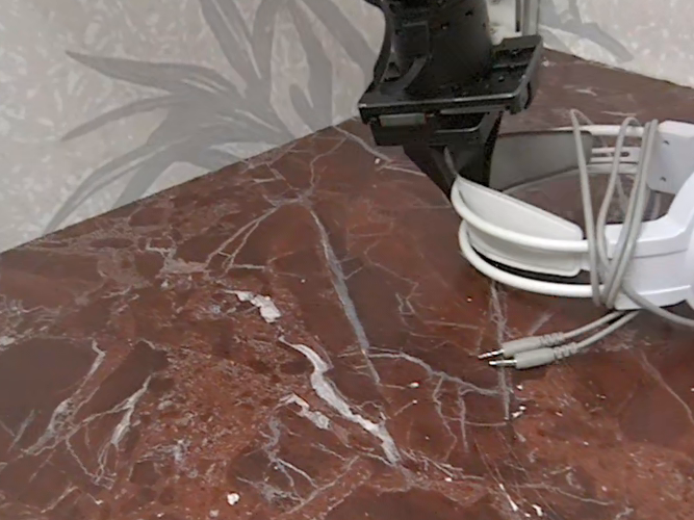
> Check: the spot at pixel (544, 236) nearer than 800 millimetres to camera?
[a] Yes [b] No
a
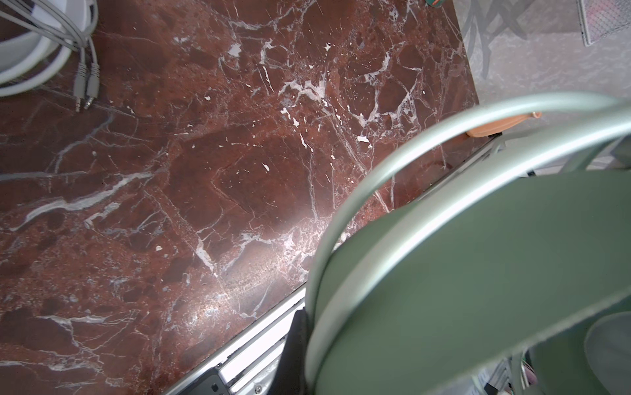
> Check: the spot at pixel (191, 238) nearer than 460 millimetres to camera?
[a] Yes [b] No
a
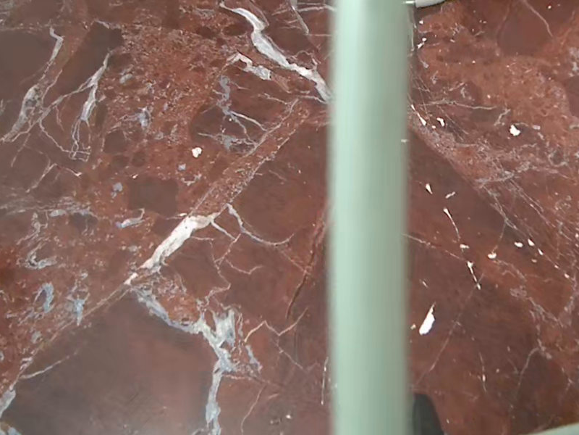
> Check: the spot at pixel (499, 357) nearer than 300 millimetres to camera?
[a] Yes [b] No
a
